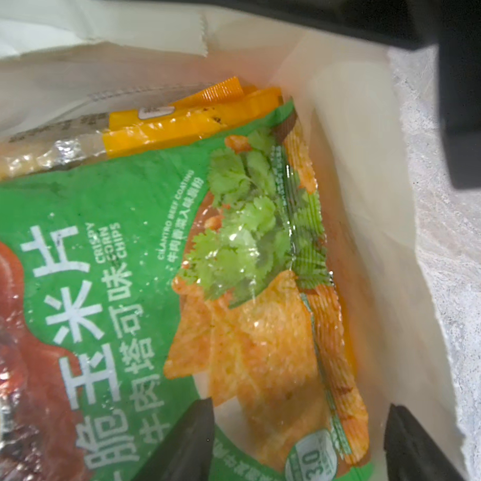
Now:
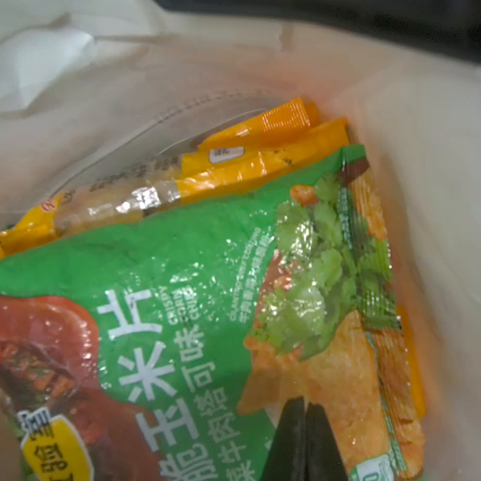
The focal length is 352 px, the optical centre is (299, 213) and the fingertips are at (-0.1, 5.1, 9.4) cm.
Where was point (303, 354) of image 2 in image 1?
[234, 301]
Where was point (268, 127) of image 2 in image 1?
[205, 98]
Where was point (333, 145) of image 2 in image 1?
[266, 108]
